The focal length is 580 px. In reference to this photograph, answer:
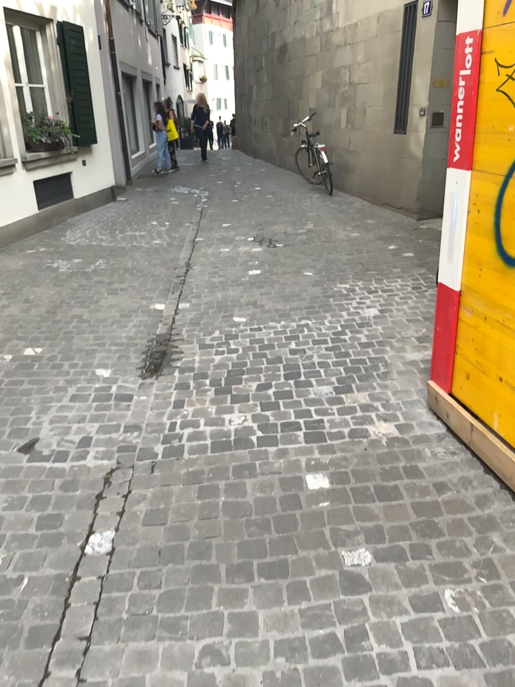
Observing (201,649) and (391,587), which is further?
(391,587)

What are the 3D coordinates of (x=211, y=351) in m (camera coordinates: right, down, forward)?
(-0.28, 0.10, 3.61)

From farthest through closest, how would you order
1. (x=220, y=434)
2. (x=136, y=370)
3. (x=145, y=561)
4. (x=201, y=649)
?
(x=136, y=370) → (x=220, y=434) → (x=145, y=561) → (x=201, y=649)

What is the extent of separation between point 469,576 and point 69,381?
2.33 m

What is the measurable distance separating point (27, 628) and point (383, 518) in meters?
1.25

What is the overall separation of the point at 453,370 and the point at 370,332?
43.3 inches

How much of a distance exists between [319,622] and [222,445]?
3.41ft

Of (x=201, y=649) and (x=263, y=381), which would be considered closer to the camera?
(x=201, y=649)

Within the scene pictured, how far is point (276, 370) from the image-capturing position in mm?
3303

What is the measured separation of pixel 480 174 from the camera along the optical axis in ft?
7.28

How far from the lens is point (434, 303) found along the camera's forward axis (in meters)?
2.56

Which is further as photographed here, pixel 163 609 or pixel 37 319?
pixel 37 319

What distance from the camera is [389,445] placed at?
255cm

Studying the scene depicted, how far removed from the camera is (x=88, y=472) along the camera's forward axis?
2.51m

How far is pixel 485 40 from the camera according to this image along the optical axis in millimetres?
2043

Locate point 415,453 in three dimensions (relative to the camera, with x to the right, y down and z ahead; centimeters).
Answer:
(69, 51, 248)

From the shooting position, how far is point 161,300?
14.8 ft

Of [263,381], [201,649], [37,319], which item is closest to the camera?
[201,649]

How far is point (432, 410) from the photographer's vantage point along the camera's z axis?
276cm

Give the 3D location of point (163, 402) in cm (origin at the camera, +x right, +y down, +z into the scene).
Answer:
(-49, 35, 306)

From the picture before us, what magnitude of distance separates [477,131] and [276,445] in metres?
1.54

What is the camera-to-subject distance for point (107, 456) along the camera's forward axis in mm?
2617

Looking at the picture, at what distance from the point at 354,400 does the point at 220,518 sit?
40.9 inches
